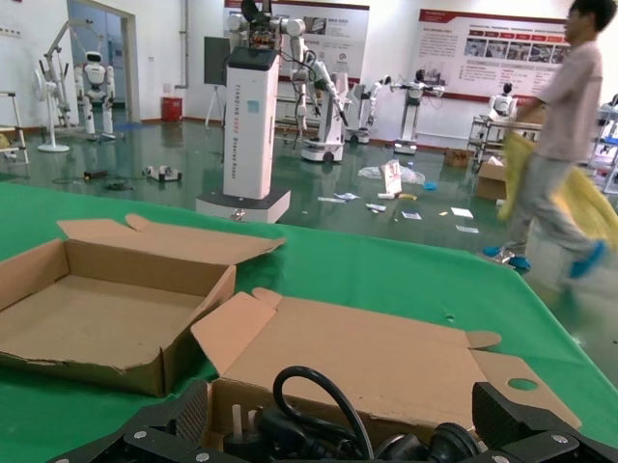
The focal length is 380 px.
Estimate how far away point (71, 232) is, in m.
0.531
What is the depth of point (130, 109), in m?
6.603
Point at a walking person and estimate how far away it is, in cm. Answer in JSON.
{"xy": [570, 126], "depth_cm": 208.6}
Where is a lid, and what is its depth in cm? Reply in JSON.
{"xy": [386, 352], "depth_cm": 37.9}
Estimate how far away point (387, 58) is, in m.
6.311
